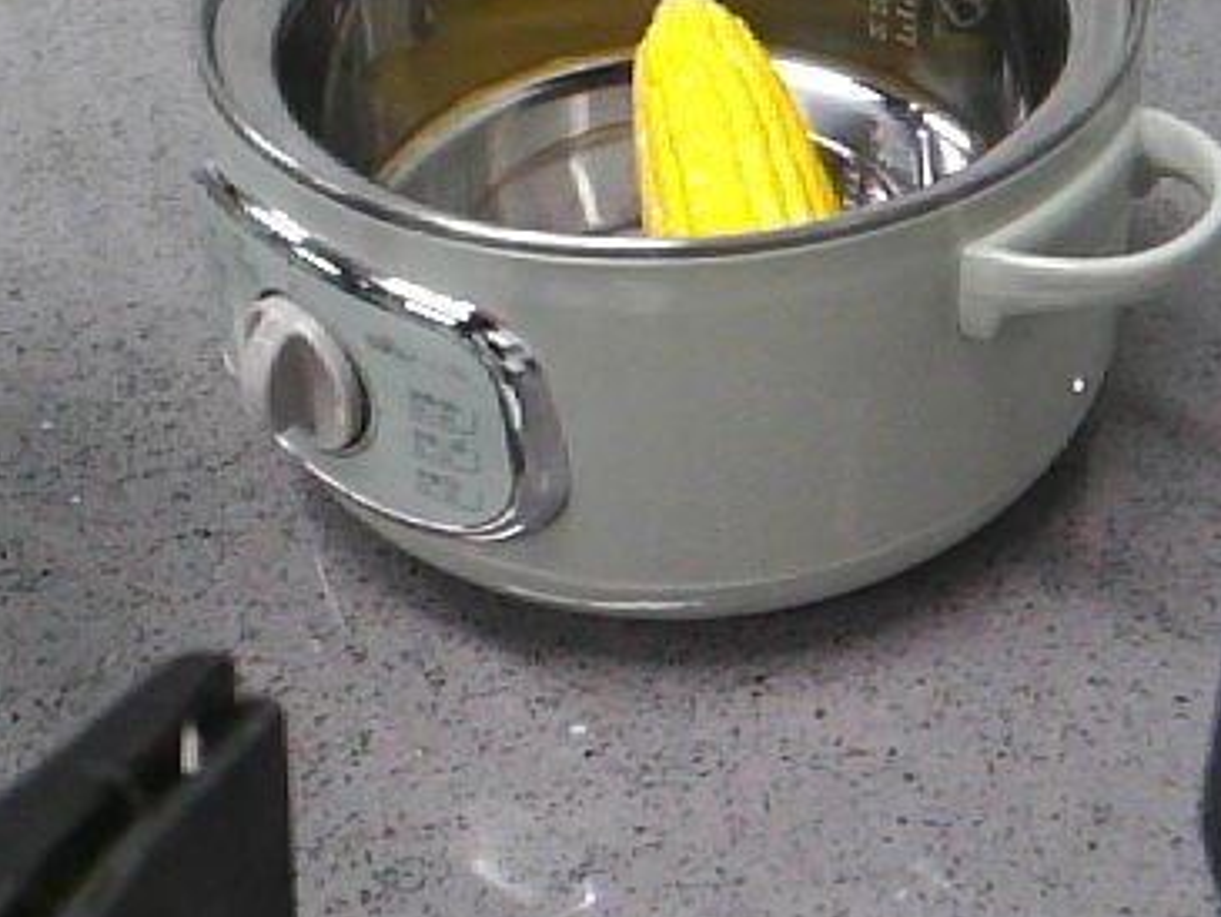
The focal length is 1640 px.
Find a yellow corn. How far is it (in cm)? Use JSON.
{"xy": [724, 122], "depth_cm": 43.7}
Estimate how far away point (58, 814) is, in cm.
8.9
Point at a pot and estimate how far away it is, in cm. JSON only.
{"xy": [717, 413], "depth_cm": 35.5}
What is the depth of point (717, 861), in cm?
37.7
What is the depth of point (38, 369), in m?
0.512
